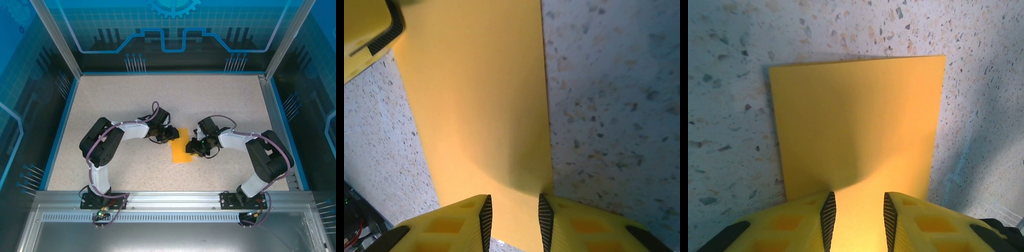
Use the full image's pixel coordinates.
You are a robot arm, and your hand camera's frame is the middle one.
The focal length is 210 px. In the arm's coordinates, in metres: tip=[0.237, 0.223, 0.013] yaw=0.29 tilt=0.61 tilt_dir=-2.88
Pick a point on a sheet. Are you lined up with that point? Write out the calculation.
Sheet: at (476, 94)
Where the gripper would land if it went straight down: (523, 196)
Gap right in the picture ≈ -0.025 m
Gap up in the picture ≈ 0.046 m
Picture right, in the arm's axes = (cos(yaw), sin(yaw)) = (cos(0.29), sin(0.29)) = (0.958, 0.286)
Picture up, in the arm's axes = (-sin(yaw), cos(yaw)) = (-0.286, 0.958)
Move = gap right × picture right + gap up × picture up = -0.025 × (0.958, 0.286) + 0.046 × (-0.286, 0.958) = (-0.037, 0.037) m
Target = tip + move = (0.237, 0.223) + (-0.037, 0.037) = (0.200, 0.260) m
Length of the move = √((-0.037)² + 0.037²) = 0.052 m
Lined up (within 0.02 m)? 0.052 ≥ 0.02, so no
